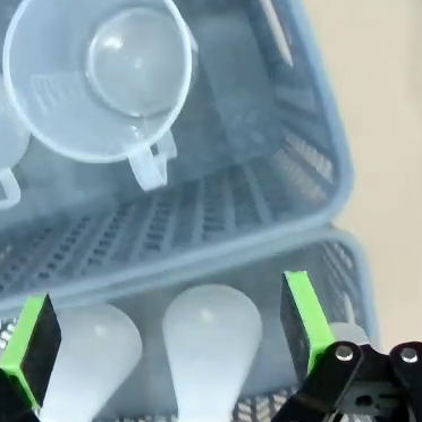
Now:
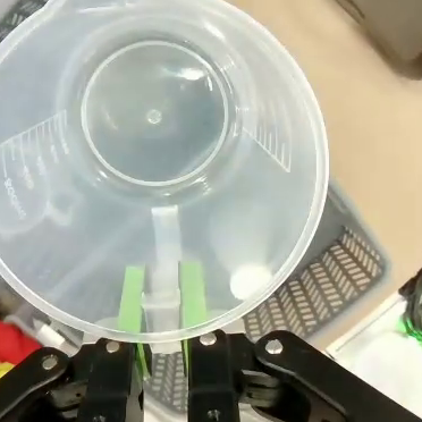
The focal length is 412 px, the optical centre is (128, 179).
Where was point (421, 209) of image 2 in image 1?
out of view
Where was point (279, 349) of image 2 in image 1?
on the gripper
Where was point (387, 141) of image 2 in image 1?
out of view
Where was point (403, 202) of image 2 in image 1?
hidden
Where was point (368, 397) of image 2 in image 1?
on the gripper
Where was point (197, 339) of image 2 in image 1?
on the gripper
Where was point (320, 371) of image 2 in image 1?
on the gripper
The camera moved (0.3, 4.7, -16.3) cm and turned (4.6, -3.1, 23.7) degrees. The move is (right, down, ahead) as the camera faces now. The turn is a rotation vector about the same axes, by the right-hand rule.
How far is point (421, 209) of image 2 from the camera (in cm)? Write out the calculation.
Match in image 1: out of view, so can't triangulate
Estimated depth ≈ 45.1 cm
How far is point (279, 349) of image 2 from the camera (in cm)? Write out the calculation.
Match in image 1: it moves with the camera, so can't triangulate
Estimated depth ≈ 9.3 cm
